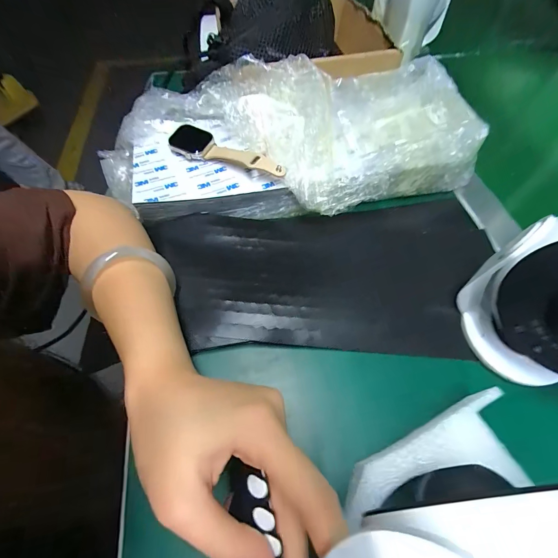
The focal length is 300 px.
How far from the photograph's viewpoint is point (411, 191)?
0.33m

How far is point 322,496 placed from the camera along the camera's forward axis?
0.372 ft

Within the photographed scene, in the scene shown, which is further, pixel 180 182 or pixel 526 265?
pixel 180 182

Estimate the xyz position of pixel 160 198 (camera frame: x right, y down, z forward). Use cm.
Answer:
(-10.9, -7.4, 28.1)

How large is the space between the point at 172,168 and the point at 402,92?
0.863 ft

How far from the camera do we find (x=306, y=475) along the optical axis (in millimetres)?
116

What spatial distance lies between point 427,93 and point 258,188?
0.21 meters

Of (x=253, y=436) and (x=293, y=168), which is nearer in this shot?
(x=253, y=436)

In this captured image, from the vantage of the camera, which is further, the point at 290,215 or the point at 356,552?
the point at 290,215

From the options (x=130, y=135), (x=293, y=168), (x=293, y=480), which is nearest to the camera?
(x=293, y=480)

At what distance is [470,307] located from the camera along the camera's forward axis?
246mm

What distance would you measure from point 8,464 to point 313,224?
0.43 meters

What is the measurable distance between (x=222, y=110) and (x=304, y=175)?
115mm

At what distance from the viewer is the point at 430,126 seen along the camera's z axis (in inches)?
12.08

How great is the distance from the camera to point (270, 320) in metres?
0.25

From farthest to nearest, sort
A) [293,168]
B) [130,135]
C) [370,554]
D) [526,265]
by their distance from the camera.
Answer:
[130,135]
[293,168]
[526,265]
[370,554]

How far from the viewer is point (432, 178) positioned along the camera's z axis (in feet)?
1.04

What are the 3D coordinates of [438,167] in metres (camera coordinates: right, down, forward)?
(0.160, -0.112, 0.305)

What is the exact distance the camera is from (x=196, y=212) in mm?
297

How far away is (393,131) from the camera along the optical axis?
1.041 ft

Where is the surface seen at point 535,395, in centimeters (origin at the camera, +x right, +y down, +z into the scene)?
(19.3, 8.7, 22.9)

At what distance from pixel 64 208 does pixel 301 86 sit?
0.24 metres

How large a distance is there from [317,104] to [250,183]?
0.324 feet
